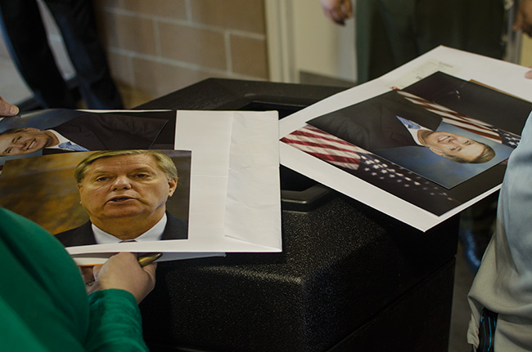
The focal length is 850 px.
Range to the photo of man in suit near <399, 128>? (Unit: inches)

39.2 in, roughly.

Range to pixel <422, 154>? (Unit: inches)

37.3 in, roughly.

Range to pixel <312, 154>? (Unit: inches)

38.1 in, roughly.

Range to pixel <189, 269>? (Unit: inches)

34.5 in, roughly.

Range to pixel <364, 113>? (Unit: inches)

40.5 in, roughly.

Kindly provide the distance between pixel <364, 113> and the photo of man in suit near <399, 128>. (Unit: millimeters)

The distance is about 54 mm.

